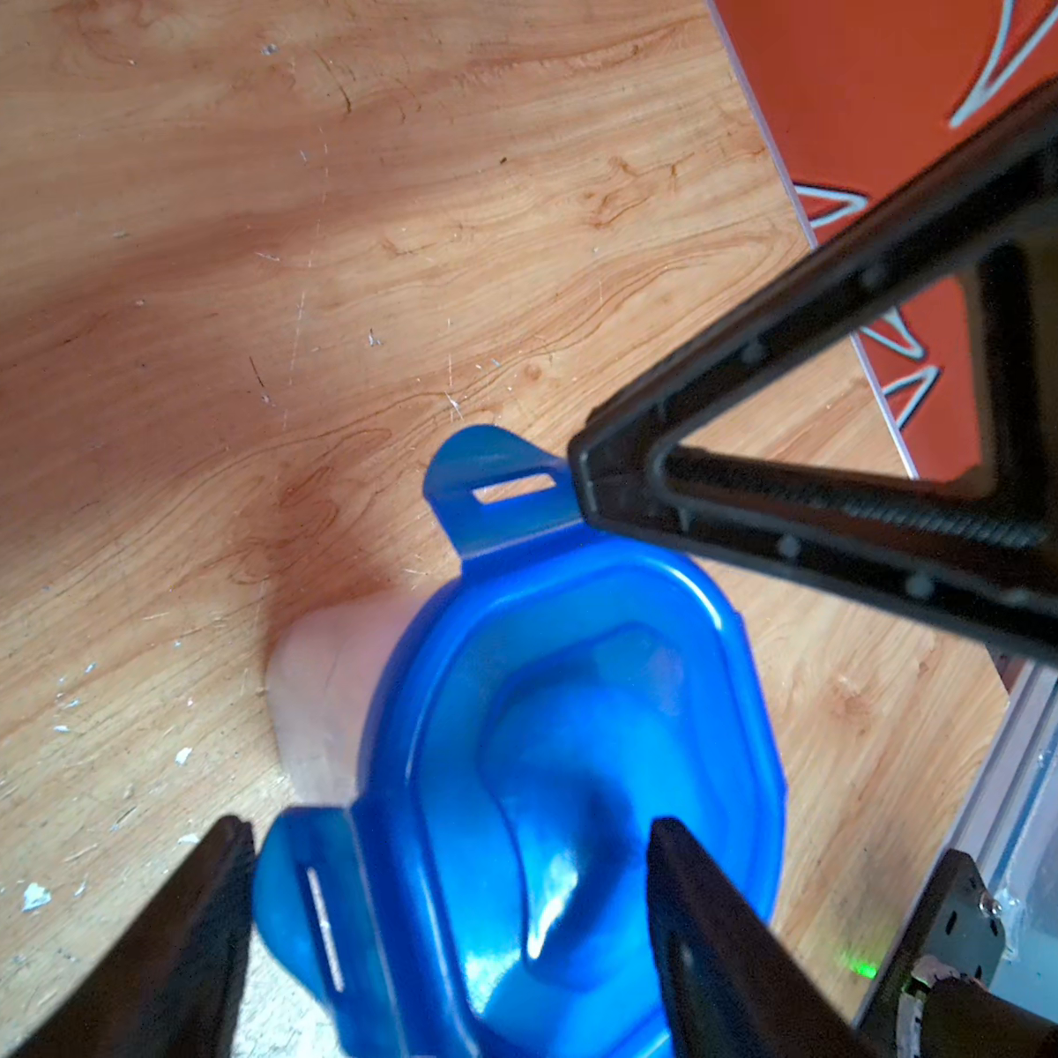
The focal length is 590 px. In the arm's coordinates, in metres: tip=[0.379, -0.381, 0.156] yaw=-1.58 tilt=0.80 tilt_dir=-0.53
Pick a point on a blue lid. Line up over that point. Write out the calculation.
Blue lid: at (500, 839)
Going straight down, the gripper lands at: (459, 847)
Gap right in the picture: about 0.007 m
Gap up in the picture: about 0.001 m
Picture right, in the arm's axes = (cos(yaw), sin(yaw)) = (cos(-1.58), sin(-1.58)) = (-0.009, -1.000)
Picture up, in the arm's axes = (-sin(yaw), cos(yaw)) = (1.000, -0.009)
Move = gap right * picture right + gap up * picture up = 0.007 * (-0.009, -1.000) + 0.001 * (1.000, -0.009) = (0.001, -0.007) m
Target = tip + move = (0.379, -0.381) + (0.001, -0.007) = (0.380, -0.388) m
Length of the move = sqrt(0.001^2 + (-0.007)^2) = 0.007 m
Lined up already (within 0.02 m)? 0.007 < 0.02, so yes
